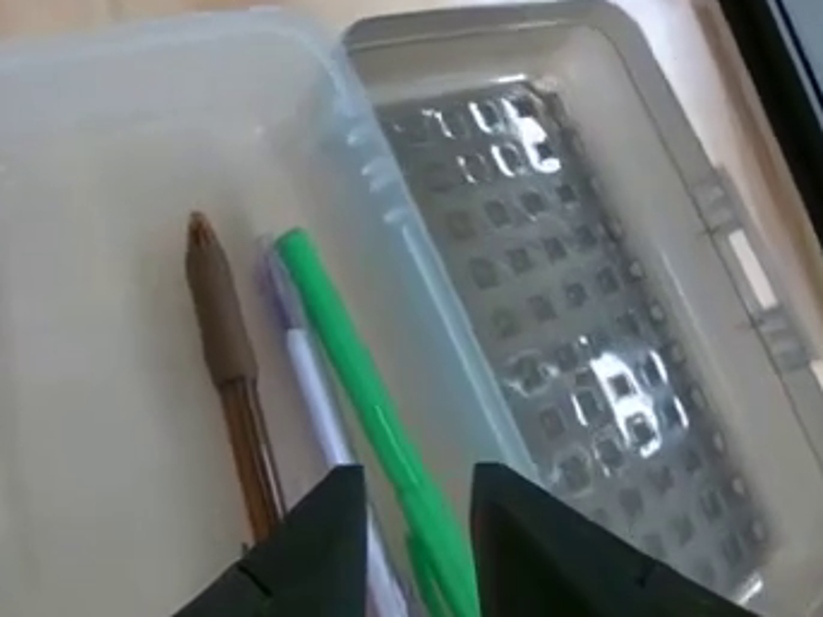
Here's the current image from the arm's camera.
sideways alignment to the green pen located at 365,414 ... left by 0.9 centimeters
jaw tips to the green pen located at 365,414 forward along the gripper's pointing direction ... 9.1 centimeters
